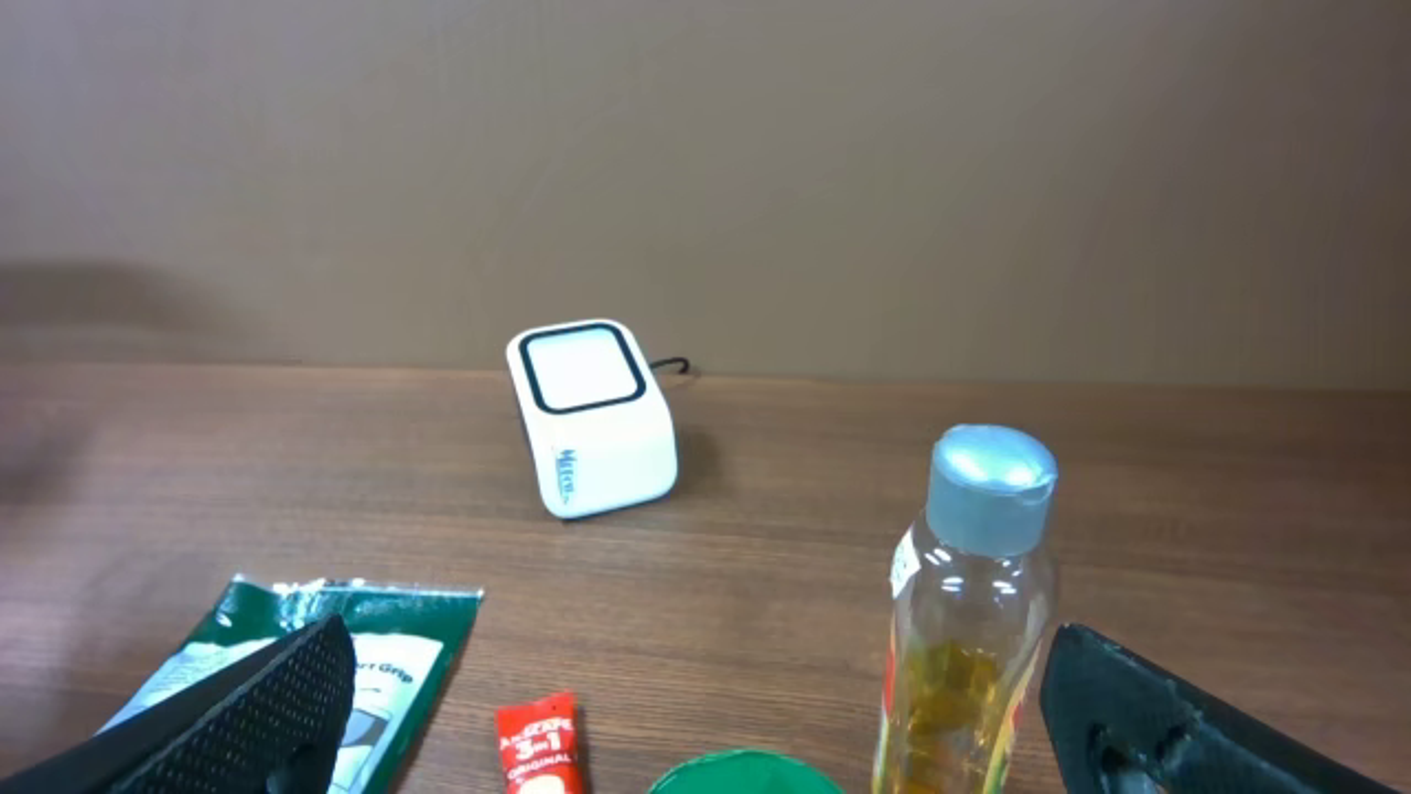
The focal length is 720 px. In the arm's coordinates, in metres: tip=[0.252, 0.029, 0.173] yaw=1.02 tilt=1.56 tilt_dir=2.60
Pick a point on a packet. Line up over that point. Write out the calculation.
Packet: at (536, 728)
Going straight down, the gripper lands: below the picture
Gap right in the picture ≈ -0.072 m
Gap up in the picture ≈ 0.135 m
Picture right, in the arm's axes = (cos(yaw), sin(yaw)) = (cos(1.02), sin(1.02)) = (0.523, 0.852)
Picture up, in the arm's axes = (-sin(yaw), cos(yaw)) = (-0.852, 0.523)
Move = gap right · picture right + gap up · picture up = -0.072 · (0.523, 0.852) + 0.135 · (-0.852, 0.523) = (-0.153, 0.009) m
Target = tip + move = (0.252, 0.029) + (-0.153, 0.009) = (0.099, 0.038) m
Length of the move = √((-0.153)² + 0.009²) = 0.153 m
Lined up before the move (within 0.02 m)? 0.153 ≥ 0.02, so no
